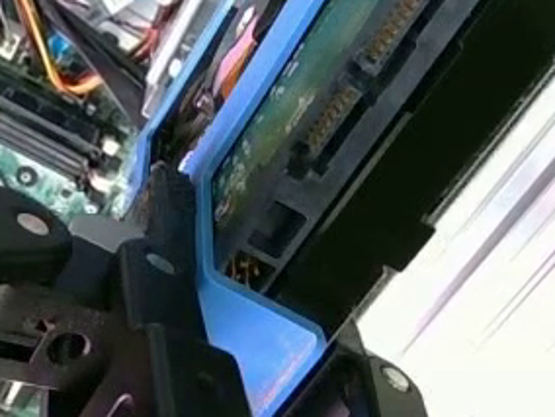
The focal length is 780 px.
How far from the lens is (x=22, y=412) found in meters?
0.472

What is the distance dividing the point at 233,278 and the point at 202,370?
0.044m

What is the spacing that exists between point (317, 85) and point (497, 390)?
0.441 meters

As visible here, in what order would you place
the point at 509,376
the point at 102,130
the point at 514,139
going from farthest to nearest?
1. the point at 509,376
2. the point at 514,139
3. the point at 102,130

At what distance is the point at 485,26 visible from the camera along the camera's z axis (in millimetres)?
118

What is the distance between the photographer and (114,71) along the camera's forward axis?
33.0 centimetres

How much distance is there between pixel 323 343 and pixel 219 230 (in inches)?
1.10

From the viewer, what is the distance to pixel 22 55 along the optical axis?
1.220ft

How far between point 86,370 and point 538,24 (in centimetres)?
8.0

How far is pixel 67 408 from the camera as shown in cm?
10.5

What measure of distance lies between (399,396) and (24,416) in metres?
0.408

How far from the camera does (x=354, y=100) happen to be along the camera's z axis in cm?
12.3

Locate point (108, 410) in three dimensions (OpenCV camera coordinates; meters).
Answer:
(-0.021, 0.025, 0.092)

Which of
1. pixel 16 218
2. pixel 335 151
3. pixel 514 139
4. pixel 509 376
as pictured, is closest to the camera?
pixel 16 218

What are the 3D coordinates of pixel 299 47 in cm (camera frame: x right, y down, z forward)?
(0.3, -2.7, 13.8)

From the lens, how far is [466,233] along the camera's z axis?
0.471m

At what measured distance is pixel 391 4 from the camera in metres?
0.120

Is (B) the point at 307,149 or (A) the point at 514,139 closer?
(B) the point at 307,149

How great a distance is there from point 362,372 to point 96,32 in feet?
0.837

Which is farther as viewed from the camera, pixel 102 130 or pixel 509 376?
pixel 509 376

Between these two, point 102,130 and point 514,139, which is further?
point 514,139

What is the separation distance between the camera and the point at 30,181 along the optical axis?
40.9cm

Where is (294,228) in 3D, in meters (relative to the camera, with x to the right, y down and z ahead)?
(0.003, 0.003, 0.130)
